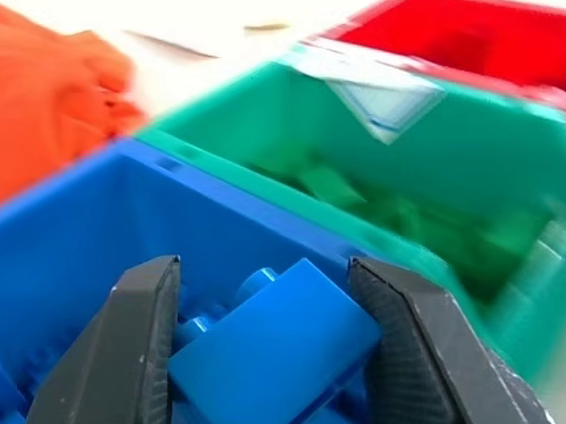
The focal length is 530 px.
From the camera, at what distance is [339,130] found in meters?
0.27

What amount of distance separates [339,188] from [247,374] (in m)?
0.20

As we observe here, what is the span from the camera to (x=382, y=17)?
336 millimetres

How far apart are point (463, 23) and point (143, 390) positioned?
0.35m

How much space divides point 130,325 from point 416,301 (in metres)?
0.04

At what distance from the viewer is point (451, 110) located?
9.22 inches

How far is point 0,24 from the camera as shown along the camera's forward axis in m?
0.29

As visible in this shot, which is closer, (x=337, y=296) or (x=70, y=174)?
(x=337, y=296)

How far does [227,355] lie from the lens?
78mm

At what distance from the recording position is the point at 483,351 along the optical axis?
0.07m

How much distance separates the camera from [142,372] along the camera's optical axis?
0.06 meters

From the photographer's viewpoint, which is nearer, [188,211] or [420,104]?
[188,211]

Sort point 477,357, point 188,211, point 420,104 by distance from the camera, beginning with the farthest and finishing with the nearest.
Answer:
1. point 420,104
2. point 188,211
3. point 477,357

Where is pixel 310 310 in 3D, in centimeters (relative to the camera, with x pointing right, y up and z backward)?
(0.4, -1.6, -8.2)

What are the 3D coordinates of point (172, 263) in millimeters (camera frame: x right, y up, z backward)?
(-19, -9, -89)

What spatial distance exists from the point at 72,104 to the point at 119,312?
23.5cm

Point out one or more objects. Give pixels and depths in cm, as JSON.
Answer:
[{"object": "blue block", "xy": [261, 357], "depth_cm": 7.8}]

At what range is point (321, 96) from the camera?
0.27 m
